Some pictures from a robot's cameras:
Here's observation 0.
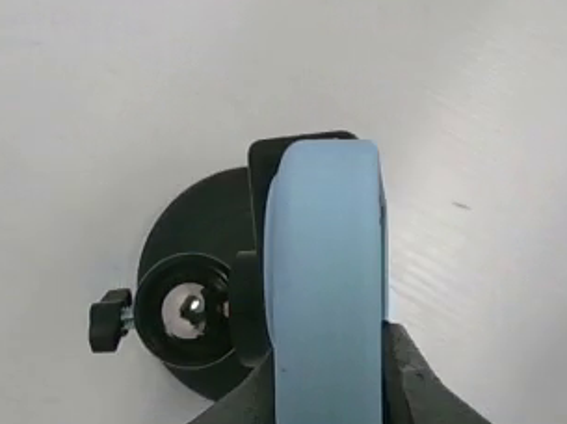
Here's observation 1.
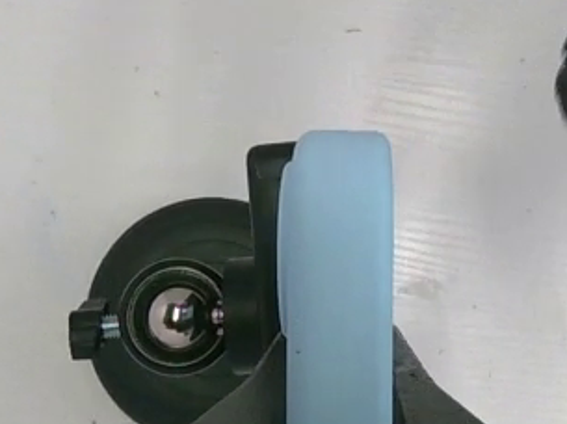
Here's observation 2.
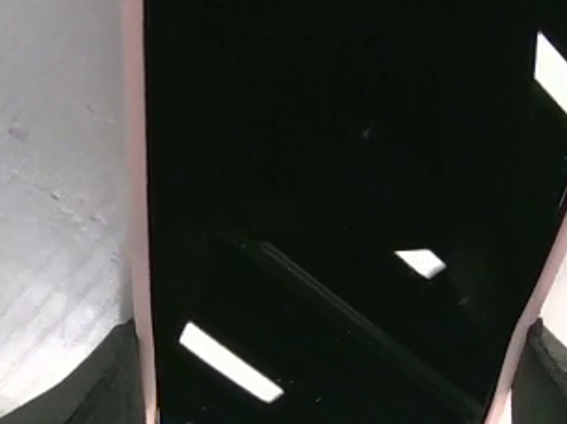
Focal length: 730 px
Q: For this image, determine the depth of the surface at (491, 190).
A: 0.120 m
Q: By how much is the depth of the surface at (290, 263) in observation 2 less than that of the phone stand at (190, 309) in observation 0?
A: 0.123 m
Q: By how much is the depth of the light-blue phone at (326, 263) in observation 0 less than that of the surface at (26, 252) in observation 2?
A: 0.050 m
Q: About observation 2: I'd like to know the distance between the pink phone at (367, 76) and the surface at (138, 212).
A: 0.048 m
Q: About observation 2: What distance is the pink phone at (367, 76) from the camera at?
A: 0.109 m
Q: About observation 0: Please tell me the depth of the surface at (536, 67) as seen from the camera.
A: 0.365 m
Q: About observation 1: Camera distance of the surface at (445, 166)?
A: 0.349 m
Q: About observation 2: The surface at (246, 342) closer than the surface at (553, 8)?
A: No
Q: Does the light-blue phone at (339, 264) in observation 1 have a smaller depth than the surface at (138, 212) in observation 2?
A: Yes
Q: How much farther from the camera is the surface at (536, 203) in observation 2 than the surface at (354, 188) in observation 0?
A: 0.031 m
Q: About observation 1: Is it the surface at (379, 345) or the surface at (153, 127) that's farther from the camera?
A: The surface at (153, 127)
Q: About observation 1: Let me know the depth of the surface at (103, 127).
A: 0.374 m
